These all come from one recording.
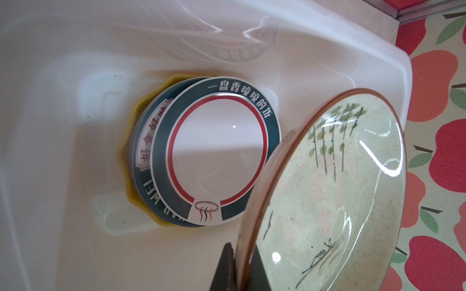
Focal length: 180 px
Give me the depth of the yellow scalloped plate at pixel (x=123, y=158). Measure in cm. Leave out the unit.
19.5
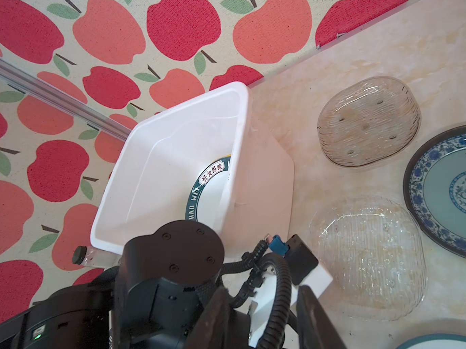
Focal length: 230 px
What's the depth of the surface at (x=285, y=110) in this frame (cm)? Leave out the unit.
48.6
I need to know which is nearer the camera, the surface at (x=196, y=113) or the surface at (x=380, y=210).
surface at (x=380, y=210)
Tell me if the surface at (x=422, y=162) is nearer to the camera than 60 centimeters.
Yes
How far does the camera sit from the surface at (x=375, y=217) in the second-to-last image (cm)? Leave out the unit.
15.7
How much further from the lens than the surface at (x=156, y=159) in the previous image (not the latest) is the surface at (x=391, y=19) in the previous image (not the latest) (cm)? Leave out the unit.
28.9
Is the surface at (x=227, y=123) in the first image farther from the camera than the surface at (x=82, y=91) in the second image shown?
No
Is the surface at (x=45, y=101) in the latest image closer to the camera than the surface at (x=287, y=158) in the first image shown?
No
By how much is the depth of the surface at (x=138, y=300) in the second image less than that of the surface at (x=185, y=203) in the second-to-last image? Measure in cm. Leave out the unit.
6.7
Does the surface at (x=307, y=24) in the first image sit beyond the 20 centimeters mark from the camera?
No
